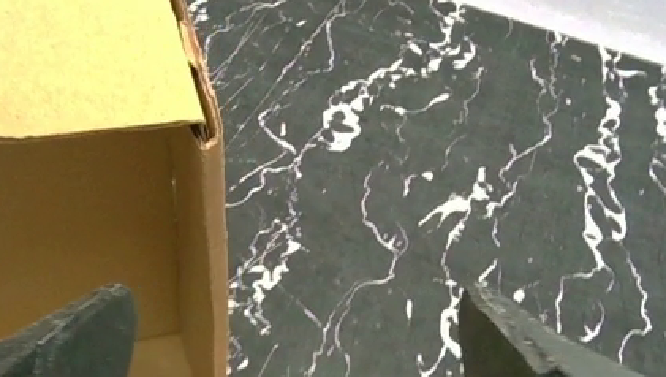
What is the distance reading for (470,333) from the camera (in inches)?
5.48

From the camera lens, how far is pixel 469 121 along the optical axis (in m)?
0.441

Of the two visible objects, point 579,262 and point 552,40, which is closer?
point 579,262

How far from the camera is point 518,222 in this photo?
38.5cm

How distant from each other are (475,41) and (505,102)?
0.222 feet

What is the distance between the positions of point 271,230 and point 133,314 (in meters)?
0.211

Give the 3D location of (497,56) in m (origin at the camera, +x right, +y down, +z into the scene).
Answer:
(0.117, -0.094, 0.495)

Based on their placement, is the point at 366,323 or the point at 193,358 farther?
the point at 366,323

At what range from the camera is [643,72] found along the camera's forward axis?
19.81 inches

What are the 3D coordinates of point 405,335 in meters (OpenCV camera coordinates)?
(0.035, 0.070, 0.326)

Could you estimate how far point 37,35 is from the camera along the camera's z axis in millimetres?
154

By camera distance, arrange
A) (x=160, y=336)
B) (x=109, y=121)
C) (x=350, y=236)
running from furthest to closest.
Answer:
(x=350, y=236) > (x=160, y=336) > (x=109, y=121)

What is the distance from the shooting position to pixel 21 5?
161 millimetres

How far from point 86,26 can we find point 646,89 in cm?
43.1

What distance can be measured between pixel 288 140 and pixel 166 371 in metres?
0.163

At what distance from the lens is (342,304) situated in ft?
1.093

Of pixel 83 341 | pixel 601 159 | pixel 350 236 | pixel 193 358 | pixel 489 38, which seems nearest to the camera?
pixel 83 341

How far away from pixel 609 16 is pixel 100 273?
0.430 meters

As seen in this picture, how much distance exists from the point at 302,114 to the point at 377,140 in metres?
0.049

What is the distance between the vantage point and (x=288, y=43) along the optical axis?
0.477 metres

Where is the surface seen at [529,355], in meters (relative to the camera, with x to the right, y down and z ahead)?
(0.029, 0.025, 0.101)

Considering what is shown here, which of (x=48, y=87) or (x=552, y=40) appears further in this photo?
(x=552, y=40)

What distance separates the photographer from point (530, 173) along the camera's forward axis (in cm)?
41.4
